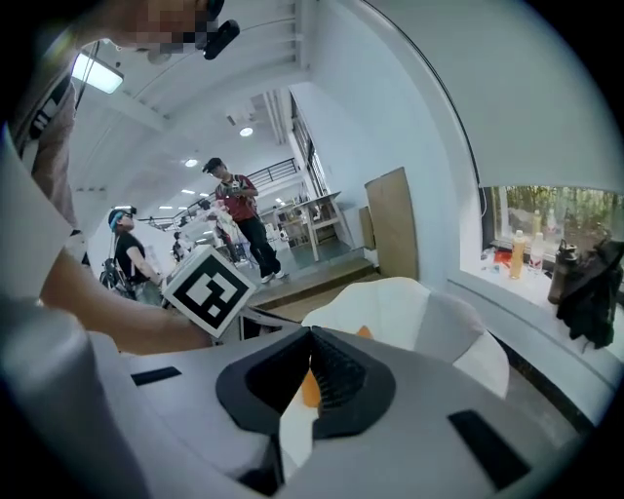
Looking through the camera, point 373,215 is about 1.4 metres away.
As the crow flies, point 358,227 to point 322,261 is 0.6 metres.
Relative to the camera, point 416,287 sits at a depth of 0.6 metres.
